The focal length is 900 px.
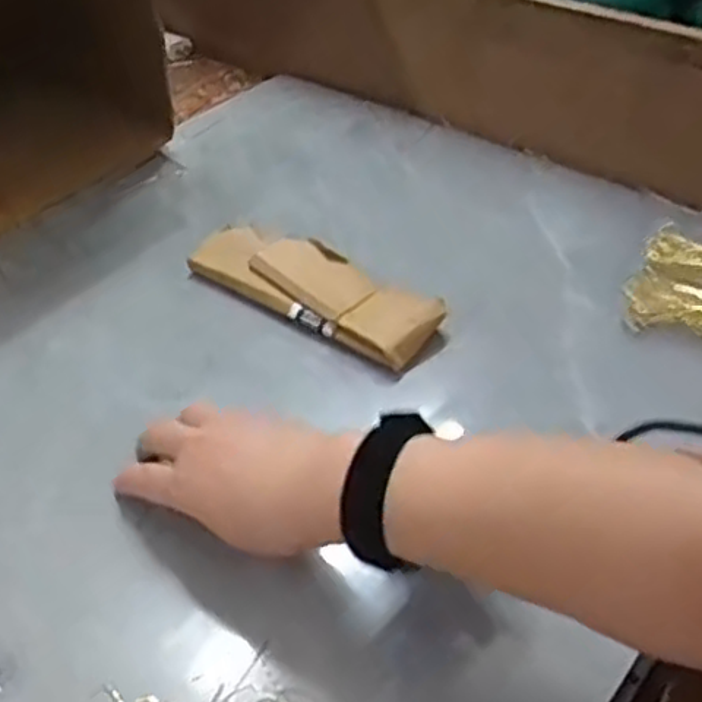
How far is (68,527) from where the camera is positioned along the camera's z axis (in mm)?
509

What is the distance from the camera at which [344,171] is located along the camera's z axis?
84.2 centimetres

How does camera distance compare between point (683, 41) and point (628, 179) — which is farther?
point (628, 179)

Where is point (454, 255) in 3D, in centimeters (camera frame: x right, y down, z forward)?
(8.5, -8.1, 75.3)

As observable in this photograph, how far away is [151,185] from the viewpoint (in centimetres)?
82.6

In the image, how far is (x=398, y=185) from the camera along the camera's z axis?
0.843 metres

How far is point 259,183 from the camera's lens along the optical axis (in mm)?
822

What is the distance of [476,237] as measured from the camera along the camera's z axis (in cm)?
77.7

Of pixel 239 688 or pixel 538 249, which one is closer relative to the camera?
pixel 239 688

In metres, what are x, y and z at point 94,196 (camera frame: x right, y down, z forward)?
(-0.237, -0.142, 0.803)

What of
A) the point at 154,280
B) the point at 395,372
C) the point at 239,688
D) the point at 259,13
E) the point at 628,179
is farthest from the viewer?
the point at 259,13

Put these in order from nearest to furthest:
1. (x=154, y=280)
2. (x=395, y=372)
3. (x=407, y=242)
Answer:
(x=395, y=372) → (x=154, y=280) → (x=407, y=242)

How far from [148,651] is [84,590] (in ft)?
0.172

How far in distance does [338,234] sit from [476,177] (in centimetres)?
15.6

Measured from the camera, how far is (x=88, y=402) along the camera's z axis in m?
0.593

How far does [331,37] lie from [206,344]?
0.489 meters

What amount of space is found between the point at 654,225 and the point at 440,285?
18.1 cm

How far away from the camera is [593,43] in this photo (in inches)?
31.05

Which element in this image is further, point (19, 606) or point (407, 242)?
point (407, 242)

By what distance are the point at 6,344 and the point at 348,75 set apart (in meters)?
0.540

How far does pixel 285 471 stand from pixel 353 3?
628 millimetres

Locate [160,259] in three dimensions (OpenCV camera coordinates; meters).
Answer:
(-0.158, -0.075, 0.725)

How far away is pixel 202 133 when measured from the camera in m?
0.889
